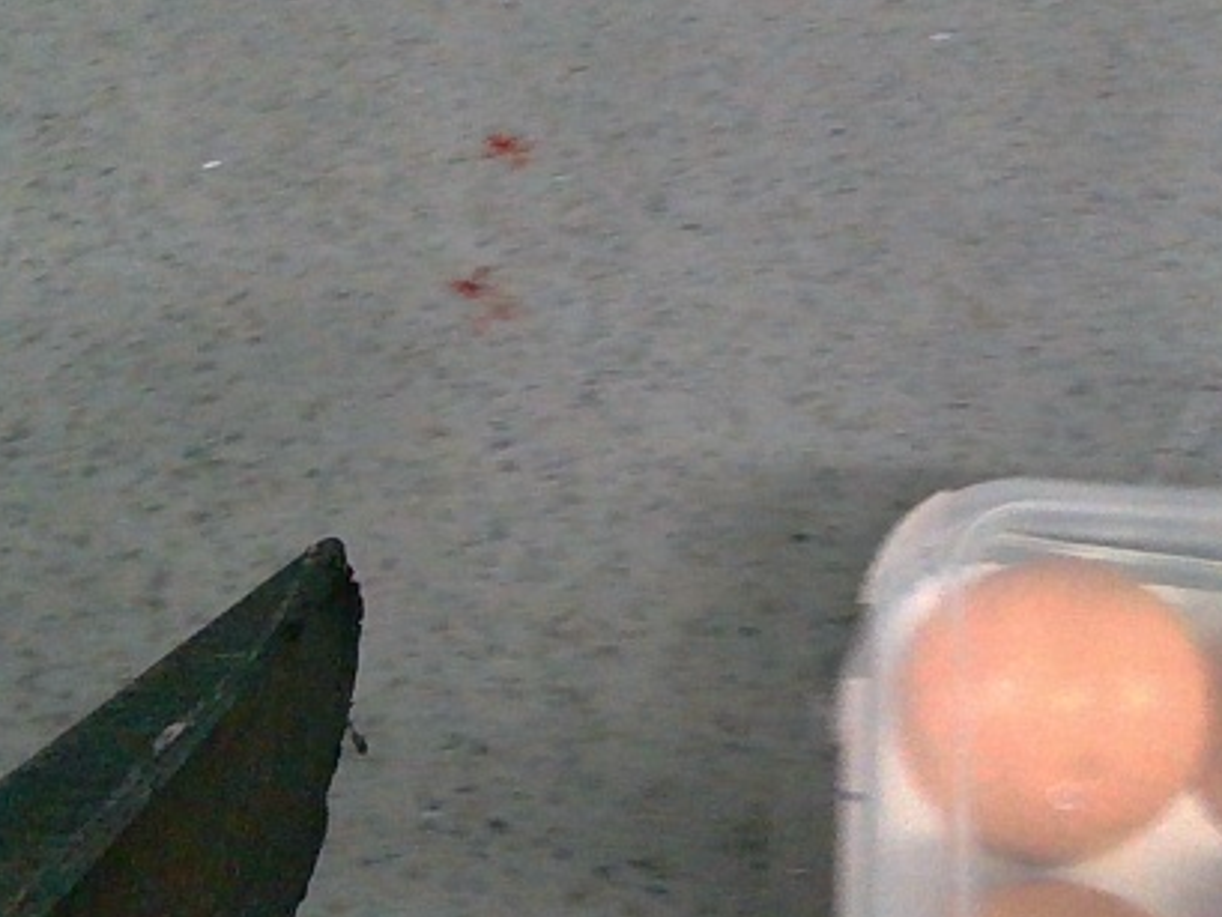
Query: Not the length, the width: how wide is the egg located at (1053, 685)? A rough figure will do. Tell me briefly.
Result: That'd be about 37 mm.
